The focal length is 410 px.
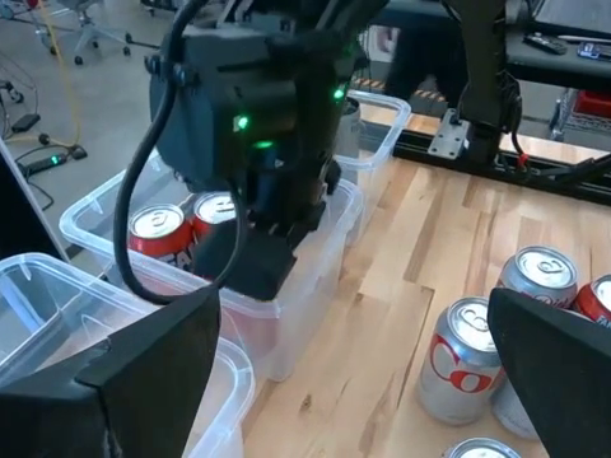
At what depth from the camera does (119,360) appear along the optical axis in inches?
2.64

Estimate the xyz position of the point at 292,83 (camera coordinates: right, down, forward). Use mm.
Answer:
(-7, -80, 228)

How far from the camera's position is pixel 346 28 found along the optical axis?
0.735 ft

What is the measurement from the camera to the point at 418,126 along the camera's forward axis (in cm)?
82.5

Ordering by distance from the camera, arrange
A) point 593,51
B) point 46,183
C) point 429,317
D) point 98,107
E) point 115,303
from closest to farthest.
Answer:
point 115,303
point 429,317
point 593,51
point 46,183
point 98,107

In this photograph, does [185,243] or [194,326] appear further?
[185,243]

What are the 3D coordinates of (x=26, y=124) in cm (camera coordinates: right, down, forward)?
(-182.3, -68.6, 273.9)

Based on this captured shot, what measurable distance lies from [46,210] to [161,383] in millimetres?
2376

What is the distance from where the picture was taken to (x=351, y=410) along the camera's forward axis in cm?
39.9

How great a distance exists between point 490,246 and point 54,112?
3201 mm

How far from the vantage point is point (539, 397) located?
8.5cm

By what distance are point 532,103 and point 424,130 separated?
8.138 ft

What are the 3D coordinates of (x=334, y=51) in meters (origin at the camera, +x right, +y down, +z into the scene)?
(0.016, -0.098, 0.228)

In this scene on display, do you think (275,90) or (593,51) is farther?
(593,51)

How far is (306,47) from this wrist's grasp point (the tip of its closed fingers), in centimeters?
16.3

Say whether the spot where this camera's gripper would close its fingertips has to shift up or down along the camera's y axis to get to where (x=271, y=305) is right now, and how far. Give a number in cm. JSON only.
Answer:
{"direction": "down", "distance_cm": 3.9}

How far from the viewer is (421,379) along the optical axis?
38.9 centimetres

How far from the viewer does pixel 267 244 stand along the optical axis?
0.932 ft

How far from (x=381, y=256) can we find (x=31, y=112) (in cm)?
320.5

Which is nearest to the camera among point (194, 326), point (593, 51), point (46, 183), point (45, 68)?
point (194, 326)

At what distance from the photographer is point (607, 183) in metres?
0.655

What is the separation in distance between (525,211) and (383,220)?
22.4 centimetres

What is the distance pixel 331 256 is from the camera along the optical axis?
36.5cm

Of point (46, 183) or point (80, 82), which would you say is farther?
point (80, 82)

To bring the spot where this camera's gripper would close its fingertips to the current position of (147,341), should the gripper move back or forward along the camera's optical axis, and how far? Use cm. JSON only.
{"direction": "back", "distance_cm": 3.5}

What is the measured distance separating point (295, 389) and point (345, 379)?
0.052 metres

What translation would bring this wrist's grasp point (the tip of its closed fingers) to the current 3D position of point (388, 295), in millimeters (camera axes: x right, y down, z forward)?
(90, 63, 398)
